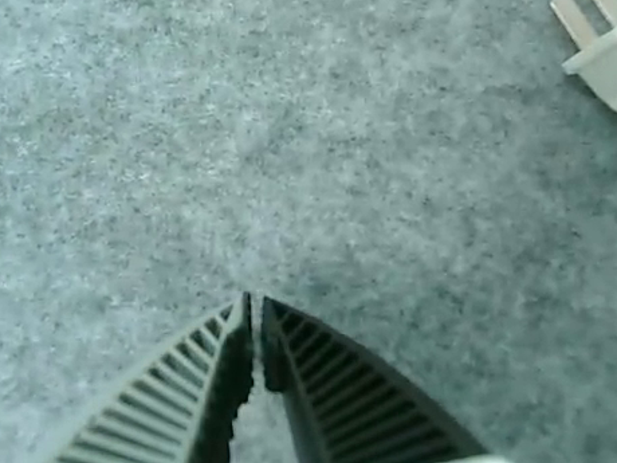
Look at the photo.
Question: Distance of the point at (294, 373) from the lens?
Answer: around 10.3 cm

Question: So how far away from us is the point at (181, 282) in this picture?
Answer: around 14.2 cm

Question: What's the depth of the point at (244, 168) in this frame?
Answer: around 14.4 cm

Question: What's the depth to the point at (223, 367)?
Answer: around 10.3 cm

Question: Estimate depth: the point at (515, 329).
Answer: around 13.9 cm

